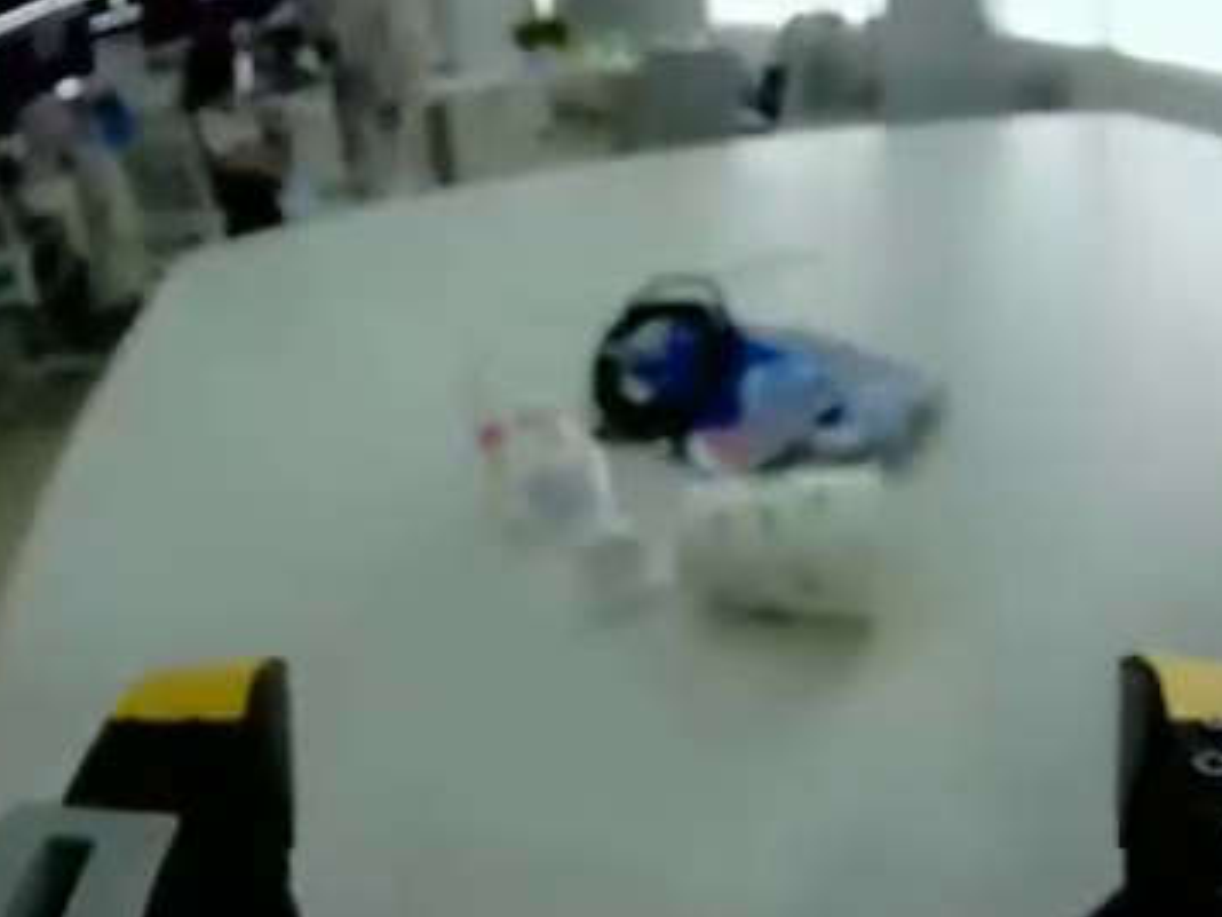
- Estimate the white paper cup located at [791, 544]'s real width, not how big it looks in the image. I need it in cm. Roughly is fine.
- approximately 6 centimetres
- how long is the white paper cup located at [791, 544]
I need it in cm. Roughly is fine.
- approximately 8 centimetres
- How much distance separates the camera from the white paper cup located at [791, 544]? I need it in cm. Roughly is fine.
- approximately 28 centimetres
